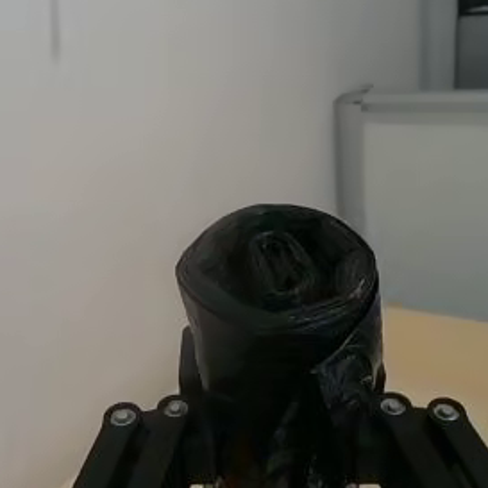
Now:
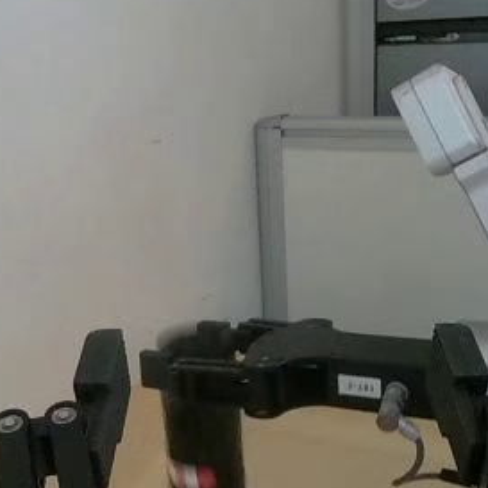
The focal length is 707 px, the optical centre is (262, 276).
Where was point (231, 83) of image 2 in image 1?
[315, 57]
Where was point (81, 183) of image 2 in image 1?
[174, 157]
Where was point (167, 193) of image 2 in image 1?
[253, 167]
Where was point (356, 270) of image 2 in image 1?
[436, 244]
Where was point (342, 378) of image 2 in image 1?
moved
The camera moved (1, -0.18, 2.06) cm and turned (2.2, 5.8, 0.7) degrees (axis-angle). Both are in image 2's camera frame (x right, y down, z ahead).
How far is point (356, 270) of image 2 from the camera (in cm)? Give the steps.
Match in image 1: (436, 244)
Lens distortion: small
With the camera's turn undone = (436, 244) rotated by (-2.2, -5.8, -0.7) degrees = (361, 270)
Shift in x = 361 − 356 = 5 px, too small to triangulate
Estimated depth ≈ 80.1 cm
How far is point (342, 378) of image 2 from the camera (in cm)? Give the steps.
Match in image 1: it moved, so can't triangulate
Estimated depth ≈ 31.5 cm
